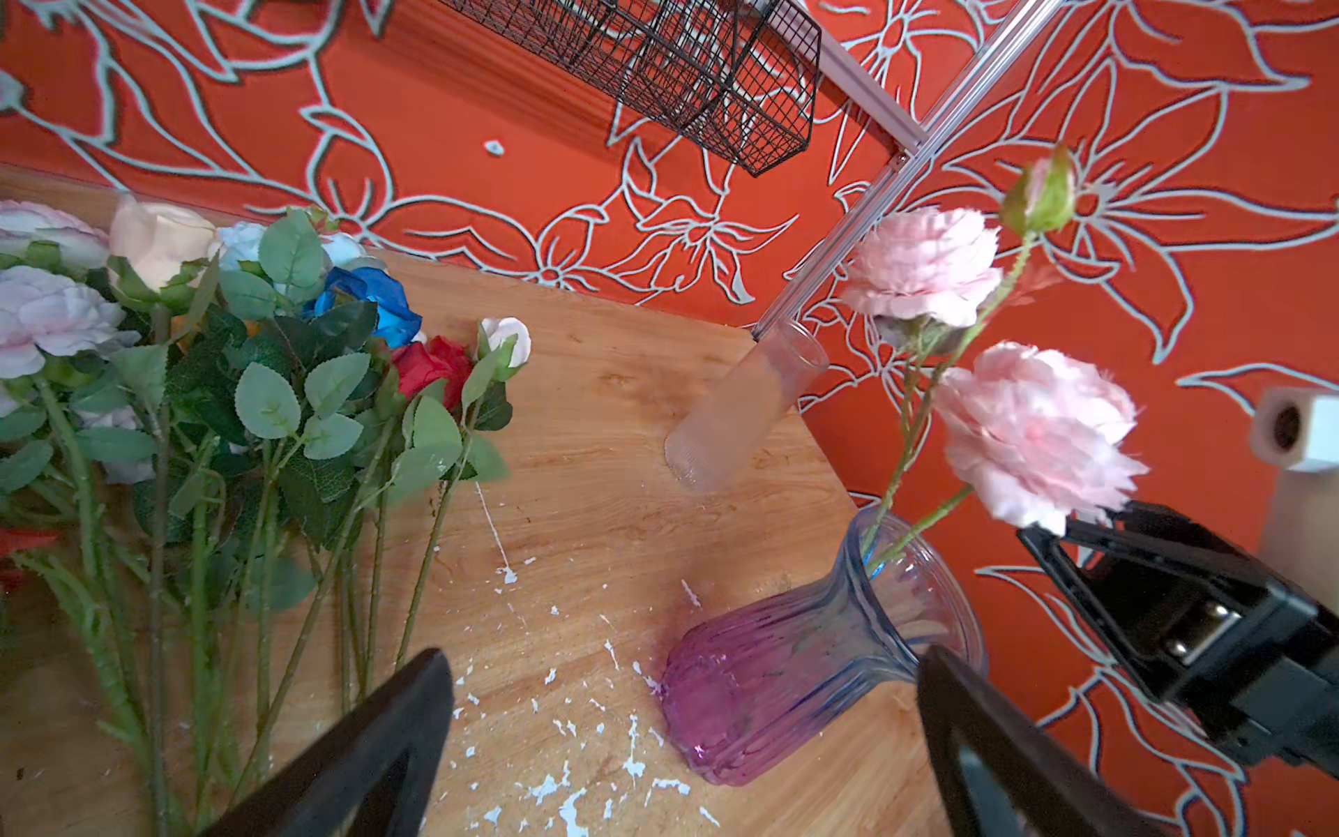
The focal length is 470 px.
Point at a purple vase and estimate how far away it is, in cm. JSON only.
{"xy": [769, 669], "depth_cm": 30.1}
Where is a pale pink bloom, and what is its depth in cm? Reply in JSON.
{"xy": [160, 234], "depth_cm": 26.7}
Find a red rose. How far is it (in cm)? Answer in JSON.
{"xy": [439, 361], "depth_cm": 37.4}
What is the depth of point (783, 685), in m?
0.29
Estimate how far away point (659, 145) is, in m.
0.58
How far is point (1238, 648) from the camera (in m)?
0.19
